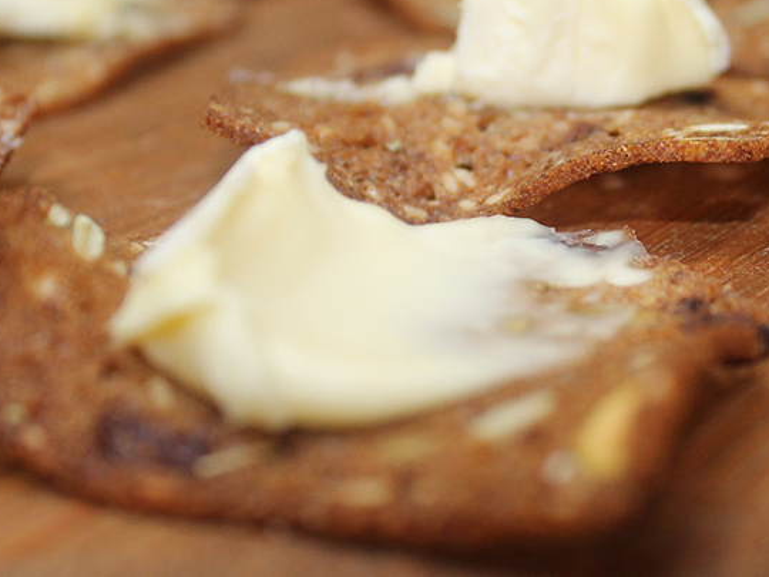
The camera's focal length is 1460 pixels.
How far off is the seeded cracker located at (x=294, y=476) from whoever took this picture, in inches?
Roughly 3.5 in
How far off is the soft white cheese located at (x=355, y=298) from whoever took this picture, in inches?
Roughly 3.8 in
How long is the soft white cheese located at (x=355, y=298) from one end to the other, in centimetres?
Roughly 3.3 cm
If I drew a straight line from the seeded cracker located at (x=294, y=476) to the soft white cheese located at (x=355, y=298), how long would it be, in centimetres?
Roughly 1.4 cm
